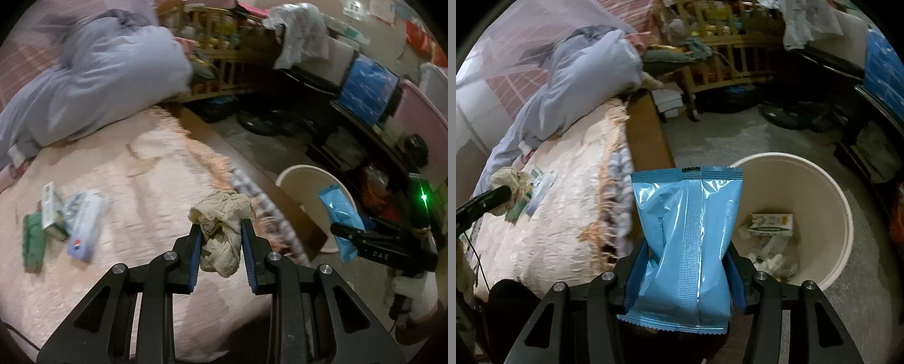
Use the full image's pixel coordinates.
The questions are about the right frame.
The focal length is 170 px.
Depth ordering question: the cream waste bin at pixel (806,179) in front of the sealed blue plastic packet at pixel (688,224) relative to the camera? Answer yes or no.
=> no
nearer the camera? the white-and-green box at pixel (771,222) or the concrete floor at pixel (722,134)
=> white-and-green box
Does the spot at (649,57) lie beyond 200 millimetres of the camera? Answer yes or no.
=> yes
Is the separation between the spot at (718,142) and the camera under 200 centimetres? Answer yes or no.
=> yes
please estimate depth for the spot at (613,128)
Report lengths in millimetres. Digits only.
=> 304
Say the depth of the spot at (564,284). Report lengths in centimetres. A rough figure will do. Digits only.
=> 6
